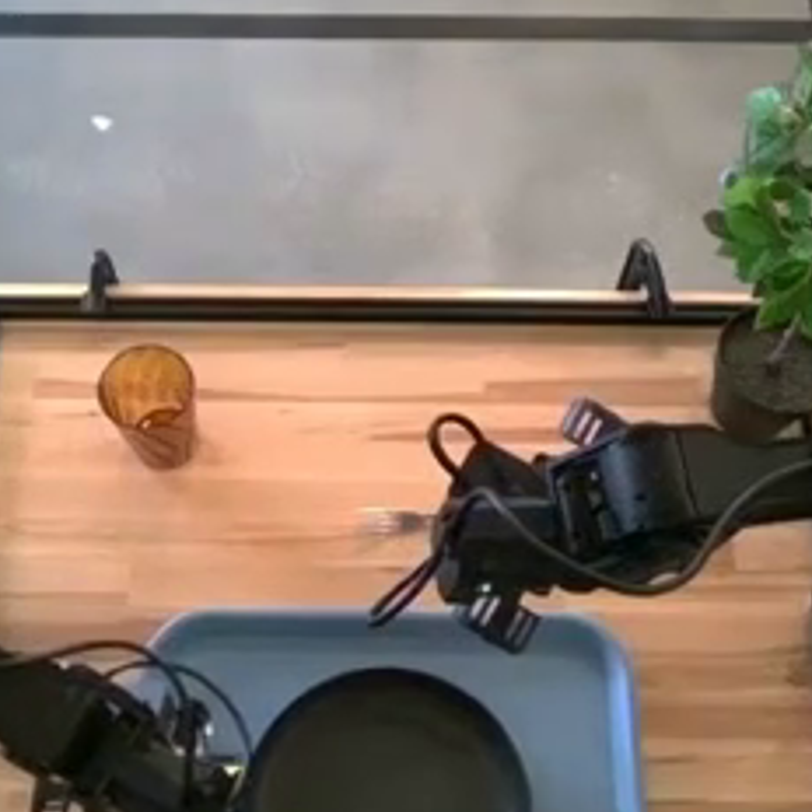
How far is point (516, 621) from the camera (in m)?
0.774
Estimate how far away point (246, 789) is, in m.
0.888
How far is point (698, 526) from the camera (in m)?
0.597
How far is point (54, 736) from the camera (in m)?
0.747
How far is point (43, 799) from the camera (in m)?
0.911
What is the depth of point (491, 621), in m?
0.770
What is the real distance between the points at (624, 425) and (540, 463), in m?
0.065
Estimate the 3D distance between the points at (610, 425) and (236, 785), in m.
0.406
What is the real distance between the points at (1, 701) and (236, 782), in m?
0.228
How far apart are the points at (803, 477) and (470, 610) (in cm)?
24.5
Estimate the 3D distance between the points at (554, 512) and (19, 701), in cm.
37.1
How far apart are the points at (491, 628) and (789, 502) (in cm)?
23.3
